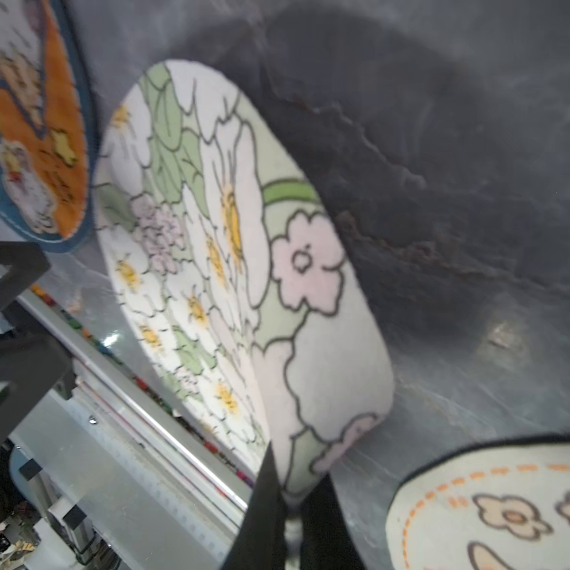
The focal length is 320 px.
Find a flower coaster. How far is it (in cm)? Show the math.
Pixel: (243, 301)
Opposite edges: (134, 86), (330, 464)
Apparent size = sqrt((330 - 134)**2 + (464 - 86)**2) = 426 px
True size ~ 11.9 cm
Distance = focal length * true size / apparent size = 320 * 11.9 / 426 = 8.9 cm
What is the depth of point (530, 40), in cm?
5.8
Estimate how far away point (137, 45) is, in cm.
9.8
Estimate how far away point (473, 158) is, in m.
0.070
